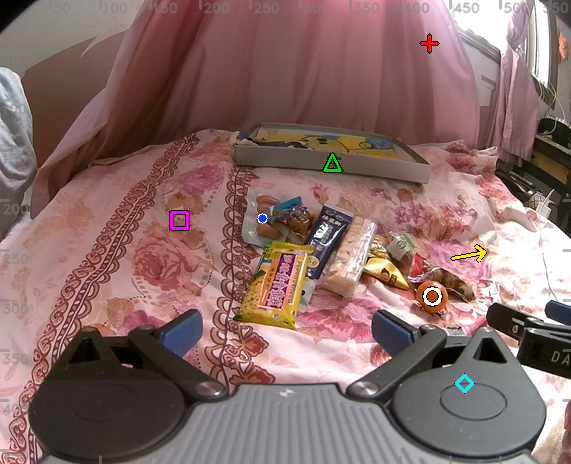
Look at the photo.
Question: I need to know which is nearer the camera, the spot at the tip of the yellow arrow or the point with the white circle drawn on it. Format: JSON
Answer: {"estimate": "point with the white circle drawn on it"}

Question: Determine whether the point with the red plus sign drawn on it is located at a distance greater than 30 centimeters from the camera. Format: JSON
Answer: {"estimate": true}

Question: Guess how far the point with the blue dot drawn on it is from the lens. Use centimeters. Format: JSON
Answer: {"estimate_cm": 33.8}

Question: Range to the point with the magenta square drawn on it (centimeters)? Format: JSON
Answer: {"estimate_cm": 33.4}

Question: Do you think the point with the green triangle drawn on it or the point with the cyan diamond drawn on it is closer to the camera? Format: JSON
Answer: {"estimate": "point with the cyan diamond drawn on it"}

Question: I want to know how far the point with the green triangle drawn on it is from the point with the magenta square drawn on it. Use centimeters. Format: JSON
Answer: {"estimate_cm": 25.6}

